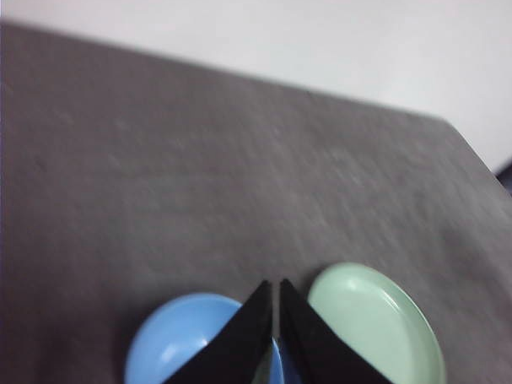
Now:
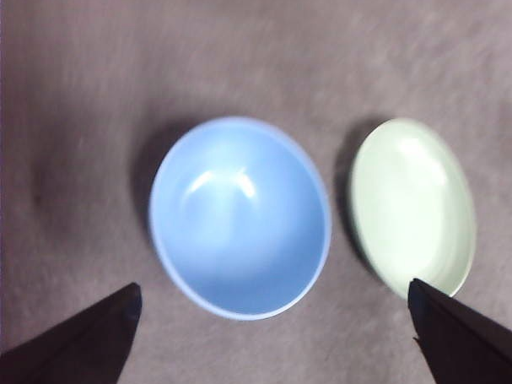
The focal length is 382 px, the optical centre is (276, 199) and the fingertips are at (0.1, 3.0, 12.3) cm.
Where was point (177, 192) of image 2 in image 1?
[150, 366]
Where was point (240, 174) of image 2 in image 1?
[204, 341]
